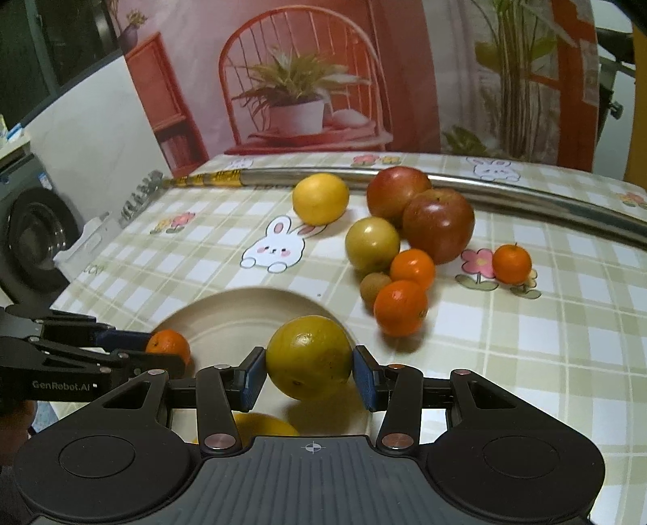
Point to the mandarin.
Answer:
(168, 347)

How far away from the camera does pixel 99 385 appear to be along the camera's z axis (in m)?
0.128

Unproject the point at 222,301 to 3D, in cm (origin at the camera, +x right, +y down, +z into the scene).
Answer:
(-7.4, 1.6, 24.5)

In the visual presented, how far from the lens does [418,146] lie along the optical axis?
61.2cm

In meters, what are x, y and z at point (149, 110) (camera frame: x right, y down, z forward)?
(-0.514, -0.545, 0.742)

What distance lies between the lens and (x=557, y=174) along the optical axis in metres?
0.317

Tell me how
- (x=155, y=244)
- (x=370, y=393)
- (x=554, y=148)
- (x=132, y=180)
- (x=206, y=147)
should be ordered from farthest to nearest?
(x=132, y=180)
(x=206, y=147)
(x=554, y=148)
(x=155, y=244)
(x=370, y=393)

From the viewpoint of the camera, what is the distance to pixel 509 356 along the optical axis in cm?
17.1

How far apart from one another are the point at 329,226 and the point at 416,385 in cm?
26.3

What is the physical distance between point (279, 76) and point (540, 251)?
64.8 cm

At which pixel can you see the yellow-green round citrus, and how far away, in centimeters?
(309, 358), 12.5 centimeters

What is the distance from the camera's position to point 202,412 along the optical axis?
0.069 meters

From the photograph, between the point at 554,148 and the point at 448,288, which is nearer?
the point at 448,288

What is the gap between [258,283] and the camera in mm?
288

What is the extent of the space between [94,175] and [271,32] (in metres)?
1.158

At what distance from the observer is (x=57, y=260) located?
3.059ft

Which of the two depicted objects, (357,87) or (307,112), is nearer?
(357,87)

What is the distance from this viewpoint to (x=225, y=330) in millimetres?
241

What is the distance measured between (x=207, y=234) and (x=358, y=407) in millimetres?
309
